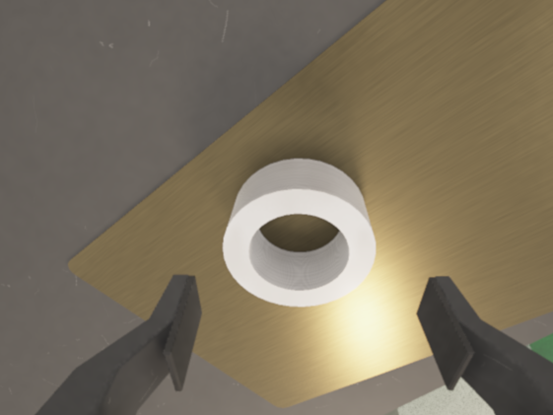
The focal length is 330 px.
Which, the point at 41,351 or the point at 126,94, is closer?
the point at 126,94

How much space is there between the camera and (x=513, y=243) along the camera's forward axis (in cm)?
28.8

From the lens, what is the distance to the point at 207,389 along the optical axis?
1.490 feet

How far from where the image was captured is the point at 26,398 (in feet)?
1.623

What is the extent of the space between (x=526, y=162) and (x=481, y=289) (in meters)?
0.138

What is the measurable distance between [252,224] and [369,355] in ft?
0.852

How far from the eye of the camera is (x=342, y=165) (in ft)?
0.848

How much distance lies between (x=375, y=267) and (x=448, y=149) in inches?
4.99

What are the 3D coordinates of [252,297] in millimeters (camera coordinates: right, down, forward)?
(-24, 94, 346)

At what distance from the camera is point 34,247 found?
32.9 centimetres

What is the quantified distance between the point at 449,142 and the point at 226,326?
293 millimetres

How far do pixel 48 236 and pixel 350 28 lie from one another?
12.37 inches

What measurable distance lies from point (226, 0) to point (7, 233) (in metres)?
0.290

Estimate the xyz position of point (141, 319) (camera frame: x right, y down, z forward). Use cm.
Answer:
(-15.3, 12.8, 37.9)

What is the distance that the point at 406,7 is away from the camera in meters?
0.201

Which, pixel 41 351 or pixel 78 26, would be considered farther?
pixel 41 351

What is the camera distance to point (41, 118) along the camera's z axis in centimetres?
25.7

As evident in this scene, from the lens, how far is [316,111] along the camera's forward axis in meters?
0.238

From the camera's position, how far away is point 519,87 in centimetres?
21.9

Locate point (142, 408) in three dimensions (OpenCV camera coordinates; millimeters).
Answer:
(-199, 300, 493)
